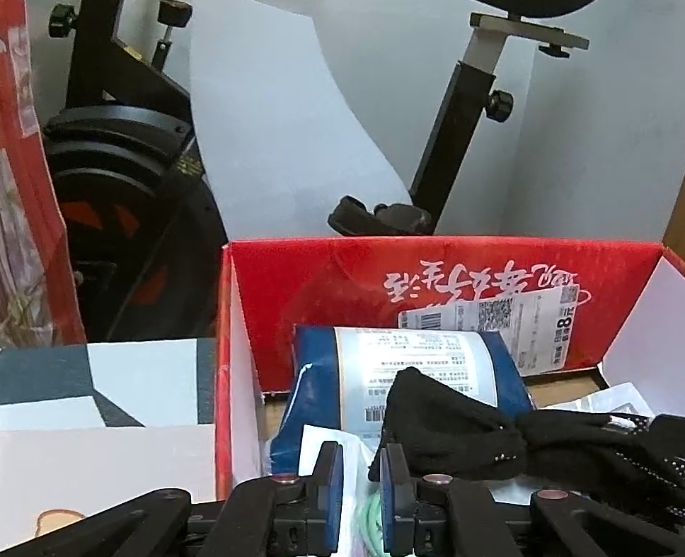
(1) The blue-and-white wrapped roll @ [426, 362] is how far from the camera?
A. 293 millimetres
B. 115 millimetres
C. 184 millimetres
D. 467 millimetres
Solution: A
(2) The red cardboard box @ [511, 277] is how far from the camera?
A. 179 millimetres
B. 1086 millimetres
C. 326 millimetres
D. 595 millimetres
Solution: C
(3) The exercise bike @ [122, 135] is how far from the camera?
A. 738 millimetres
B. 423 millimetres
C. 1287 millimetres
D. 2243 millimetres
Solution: A
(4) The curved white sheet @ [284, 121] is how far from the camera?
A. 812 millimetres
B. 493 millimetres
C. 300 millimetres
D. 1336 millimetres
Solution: A
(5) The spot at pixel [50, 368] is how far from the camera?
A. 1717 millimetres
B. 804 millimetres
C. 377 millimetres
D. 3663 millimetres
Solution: C
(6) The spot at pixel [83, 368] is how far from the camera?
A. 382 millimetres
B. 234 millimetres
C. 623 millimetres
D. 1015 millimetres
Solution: A
